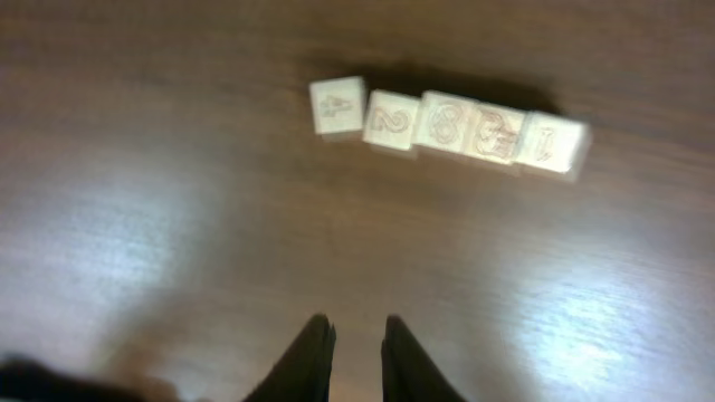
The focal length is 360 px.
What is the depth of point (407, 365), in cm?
6.6
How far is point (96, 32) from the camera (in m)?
0.262
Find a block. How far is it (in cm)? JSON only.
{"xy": [336, 94], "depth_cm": 21.5}
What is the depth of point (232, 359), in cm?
32.3
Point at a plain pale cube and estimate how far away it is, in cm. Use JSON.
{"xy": [448, 109], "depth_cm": 20.8}
